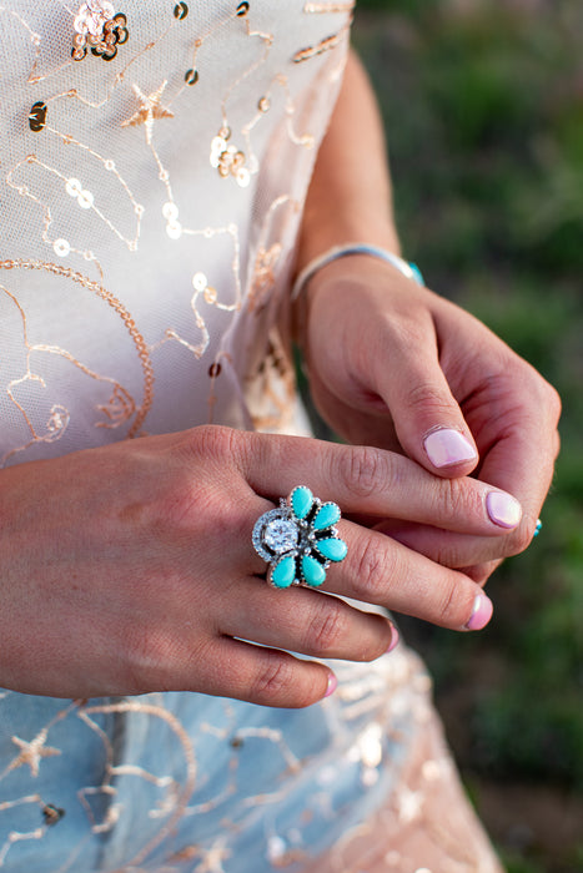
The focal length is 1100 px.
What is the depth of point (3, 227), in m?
0.389
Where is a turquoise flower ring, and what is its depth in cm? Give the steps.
Position in the image: (298, 540)
Endpoints: (287, 588), (311, 491)
Span in pixels = √((311 − 287)² + (588 − 491)²) = 100 px
Real span ≈ 3.4 cm
Depth = focal length × real span / span in pixels = 1100 × 3.4 / 100 = 37.4 cm
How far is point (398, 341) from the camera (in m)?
0.441
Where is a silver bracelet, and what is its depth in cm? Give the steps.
Position in the image: (355, 250)
Endpoints: (302, 270), (413, 263)
Span in pixels = √((413 − 302)² + (270 − 263)²) = 111 px
Real span ≈ 5.2 cm
Depth = focal length × real span / span in pixels = 1100 × 5.2 / 111 = 51.5 cm
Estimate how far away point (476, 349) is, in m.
0.454
